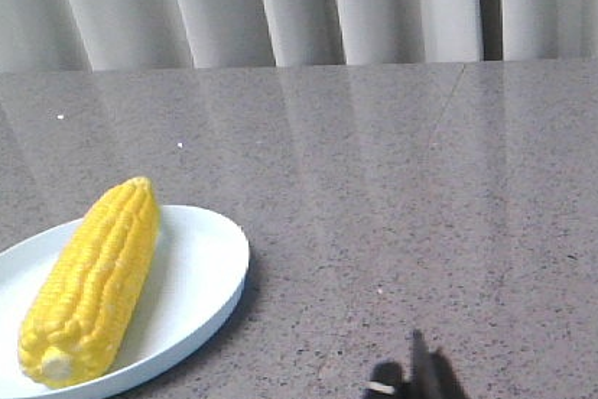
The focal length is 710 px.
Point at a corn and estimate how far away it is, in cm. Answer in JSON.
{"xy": [74, 328], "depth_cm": 35.8}
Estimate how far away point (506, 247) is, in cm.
44.7
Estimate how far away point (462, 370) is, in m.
0.357
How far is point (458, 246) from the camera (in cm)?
45.5
